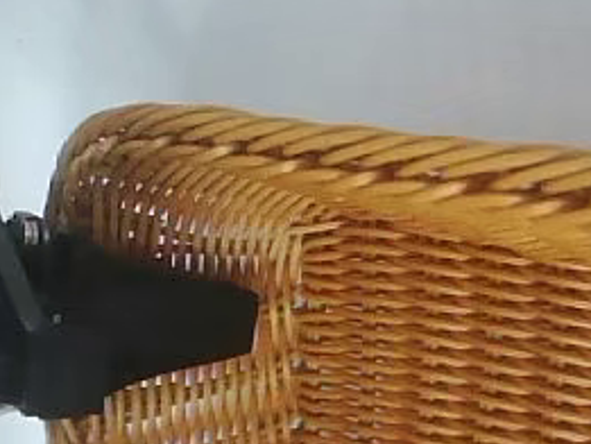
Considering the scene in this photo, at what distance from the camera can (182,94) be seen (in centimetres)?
41.4

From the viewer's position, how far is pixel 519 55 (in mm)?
315

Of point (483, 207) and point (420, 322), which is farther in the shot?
point (420, 322)

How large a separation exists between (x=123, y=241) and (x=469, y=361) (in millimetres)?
105

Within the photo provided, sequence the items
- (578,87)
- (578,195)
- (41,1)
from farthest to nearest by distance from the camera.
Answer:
(41,1) → (578,87) → (578,195)

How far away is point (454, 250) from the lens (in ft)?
1.079

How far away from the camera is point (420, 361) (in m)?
0.339

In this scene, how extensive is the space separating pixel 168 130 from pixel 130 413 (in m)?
0.095

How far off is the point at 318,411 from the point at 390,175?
0.138 m

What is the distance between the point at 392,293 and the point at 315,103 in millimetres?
67

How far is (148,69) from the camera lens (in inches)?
16.76

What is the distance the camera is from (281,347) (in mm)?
367

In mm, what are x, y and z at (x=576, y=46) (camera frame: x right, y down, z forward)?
(73, -46, 303)

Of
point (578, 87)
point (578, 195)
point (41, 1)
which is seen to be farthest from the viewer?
point (41, 1)

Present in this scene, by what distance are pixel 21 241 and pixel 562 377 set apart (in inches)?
5.89

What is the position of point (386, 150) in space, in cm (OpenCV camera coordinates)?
(2.0, -1.6, 25.5)

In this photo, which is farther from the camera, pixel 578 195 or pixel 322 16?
pixel 322 16

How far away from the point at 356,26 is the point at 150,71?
0.100 metres

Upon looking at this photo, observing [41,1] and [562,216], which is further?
[41,1]

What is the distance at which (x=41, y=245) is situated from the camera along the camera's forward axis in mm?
323

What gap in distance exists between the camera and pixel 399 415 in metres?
0.347

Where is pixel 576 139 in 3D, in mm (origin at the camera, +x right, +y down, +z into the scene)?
(74, -22, 304)

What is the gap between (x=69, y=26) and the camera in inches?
18.03
